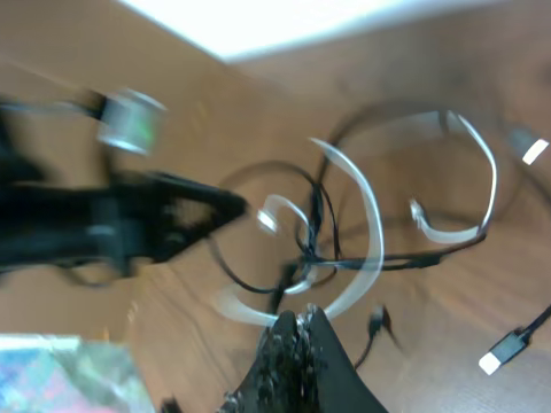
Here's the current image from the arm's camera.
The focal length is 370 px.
Q1. need distance point <356, 18> to point <396, 49>
Use centimetres.
A1. approximately 11.2cm

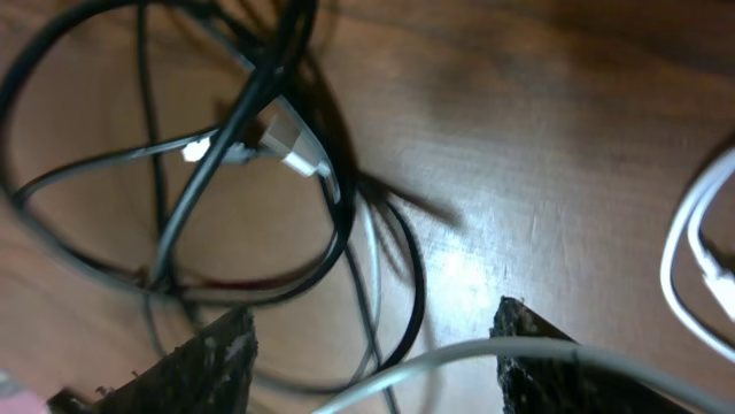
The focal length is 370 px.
Q2. need distance point <121, 185> to point <153, 201>
Use centimetres.
A2. approximately 3.0cm

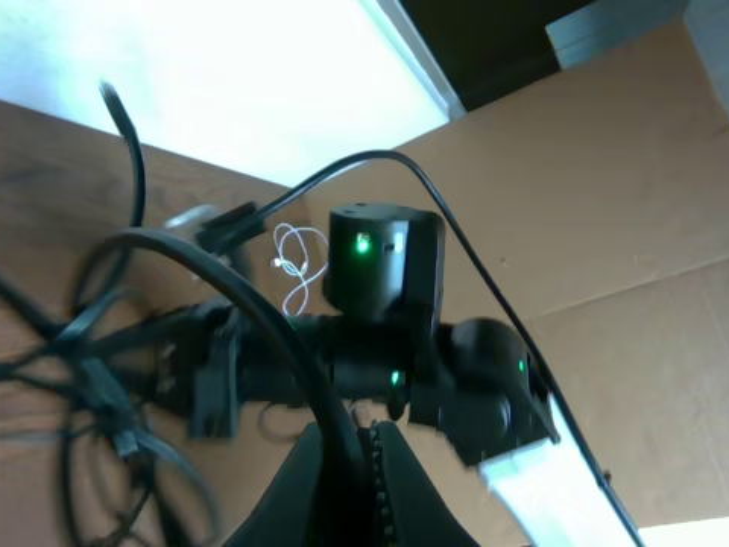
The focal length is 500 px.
Q3. need distance point <494, 521> to point <517, 491>
Use centimetres.
A3. approximately 77.6cm

